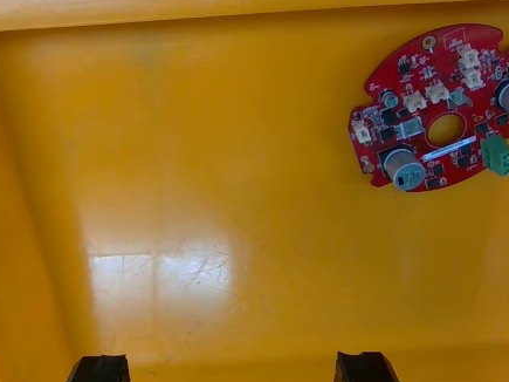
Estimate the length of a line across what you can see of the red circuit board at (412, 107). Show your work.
Real size ≈ 6.9 cm
Edges: (358, 107), (500, 107)
Size in pixels = 500 - 358 = 142 px
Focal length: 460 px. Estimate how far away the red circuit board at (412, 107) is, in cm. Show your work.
Distance = focal length * real size / size in pixels = 460 * 6.9 / 142 = 22.4 cm
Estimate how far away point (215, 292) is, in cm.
28.0
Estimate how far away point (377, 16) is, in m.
0.213
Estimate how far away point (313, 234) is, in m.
0.263
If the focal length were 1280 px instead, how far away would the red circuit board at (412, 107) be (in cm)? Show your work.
Distance = focal length * real size / size in pixels = 1280 * 6.9 / 142 = 62.2 cm
